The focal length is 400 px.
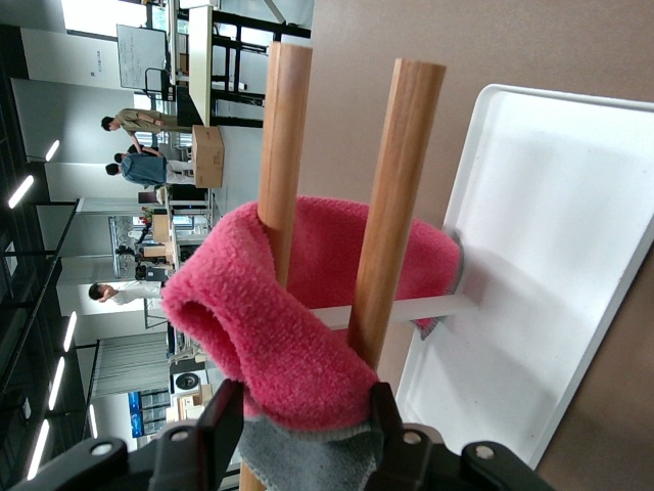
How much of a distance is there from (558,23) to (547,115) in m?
0.040

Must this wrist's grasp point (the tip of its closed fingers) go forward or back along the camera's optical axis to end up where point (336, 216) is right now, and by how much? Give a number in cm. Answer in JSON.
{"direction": "forward", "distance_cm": 2.5}

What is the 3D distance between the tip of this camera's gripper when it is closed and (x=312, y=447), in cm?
1.8

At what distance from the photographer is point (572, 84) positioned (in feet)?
0.563

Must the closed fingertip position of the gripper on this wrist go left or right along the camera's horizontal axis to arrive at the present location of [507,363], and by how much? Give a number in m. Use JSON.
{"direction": "right", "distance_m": 0.105}

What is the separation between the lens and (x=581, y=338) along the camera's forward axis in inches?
6.78

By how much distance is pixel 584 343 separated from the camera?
6.75 inches

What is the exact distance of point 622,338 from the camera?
158mm

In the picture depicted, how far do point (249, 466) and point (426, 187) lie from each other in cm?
19.5

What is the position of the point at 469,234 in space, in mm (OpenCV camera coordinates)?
(81, -9, 231)

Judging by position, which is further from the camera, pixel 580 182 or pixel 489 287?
pixel 489 287

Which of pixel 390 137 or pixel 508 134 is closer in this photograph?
pixel 390 137

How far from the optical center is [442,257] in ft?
0.741

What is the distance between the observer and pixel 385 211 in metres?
0.121

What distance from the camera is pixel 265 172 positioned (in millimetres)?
145

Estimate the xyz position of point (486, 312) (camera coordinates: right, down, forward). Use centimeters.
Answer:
(8.8, 3.5, 22.2)

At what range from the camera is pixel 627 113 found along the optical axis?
151mm

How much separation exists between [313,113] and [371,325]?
35.9 cm

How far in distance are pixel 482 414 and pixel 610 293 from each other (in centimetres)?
10.6

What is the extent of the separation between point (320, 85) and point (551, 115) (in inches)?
11.46

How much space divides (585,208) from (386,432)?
0.127m

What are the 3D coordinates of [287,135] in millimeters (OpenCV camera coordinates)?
(-15, -39, 136)

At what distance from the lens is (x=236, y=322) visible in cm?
12.6

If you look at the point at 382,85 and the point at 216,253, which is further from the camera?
the point at 382,85

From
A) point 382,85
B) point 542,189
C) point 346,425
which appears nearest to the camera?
point 346,425

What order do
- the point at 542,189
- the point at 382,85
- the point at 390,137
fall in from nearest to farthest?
the point at 390,137 → the point at 542,189 → the point at 382,85

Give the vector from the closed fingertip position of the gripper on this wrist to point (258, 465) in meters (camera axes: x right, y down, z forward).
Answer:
(-0.022, 0.035, 0.012)
